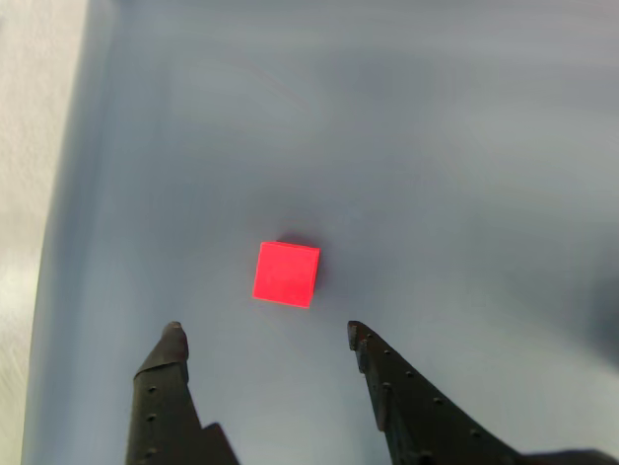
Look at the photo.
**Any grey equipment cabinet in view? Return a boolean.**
false

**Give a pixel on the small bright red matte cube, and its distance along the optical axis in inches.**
column 286, row 275, 5.9 inches

